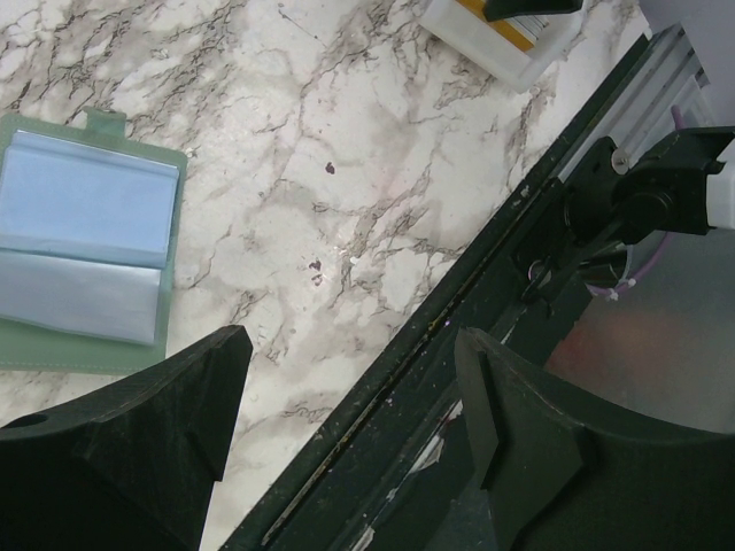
- camera proximity the spot at (613, 220) vs the spot at (90, 379): spot at (90, 379)
- the spot at (570, 226) range from camera (cm): 46.2
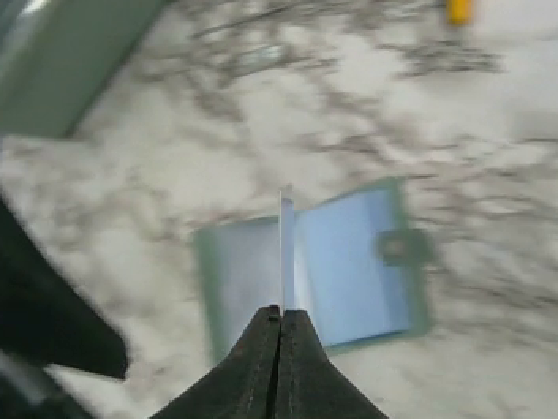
- camera proximity the spot at (538, 52) vs the spot at (272, 54): spot at (538, 52)
- the spot at (261, 59) range from camera (cm): 49.7
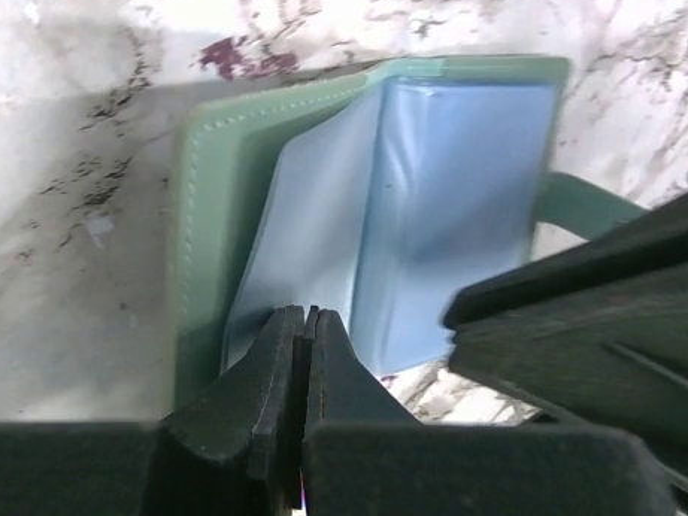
- camera proximity the spot at (517, 130) vs the spot at (54, 23): spot at (54, 23)
- the spot at (142, 251) range from camera (cm): 13.7
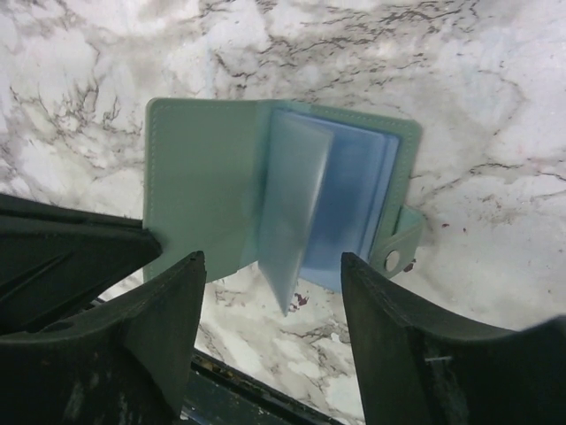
- camera proximity the spot at (357, 233) vs the spot at (296, 375): spot at (357, 233)
- the spot at (473, 330) range from camera (cm): 6.6
